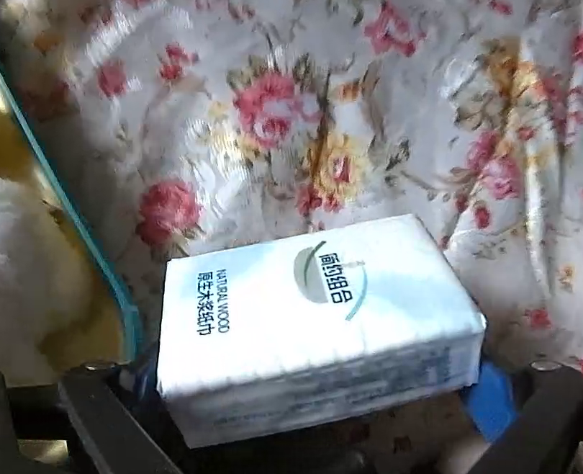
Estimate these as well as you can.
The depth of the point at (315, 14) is two hundred eight millimetres.
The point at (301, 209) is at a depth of one hundred ninety-three millimetres.
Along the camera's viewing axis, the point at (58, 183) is one hundred sixty-one millimetres out.
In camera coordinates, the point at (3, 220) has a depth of one hundred forty-six millimetres.
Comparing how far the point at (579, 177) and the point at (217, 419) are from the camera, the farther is the point at (579, 177).
